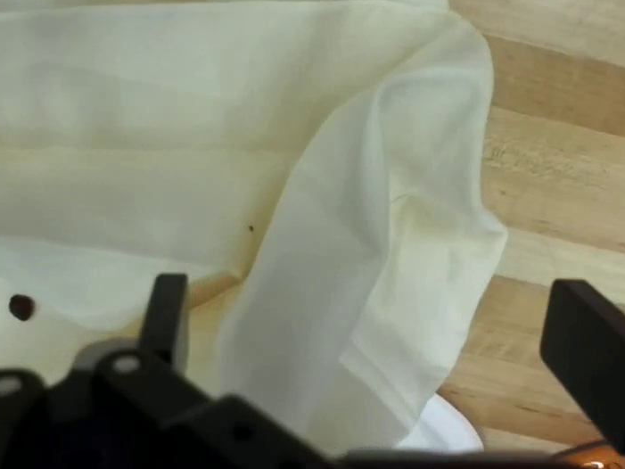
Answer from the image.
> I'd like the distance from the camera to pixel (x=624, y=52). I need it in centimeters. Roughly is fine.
25 cm
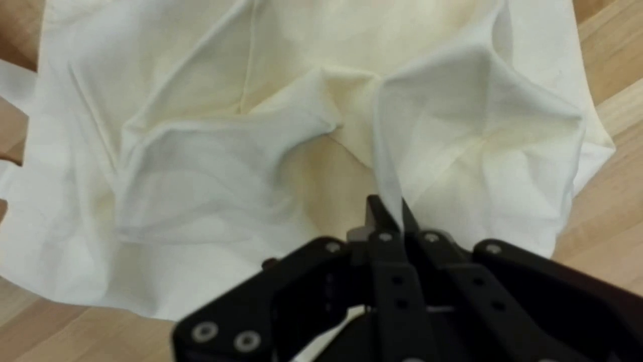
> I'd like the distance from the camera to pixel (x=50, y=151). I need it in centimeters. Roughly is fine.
20 cm
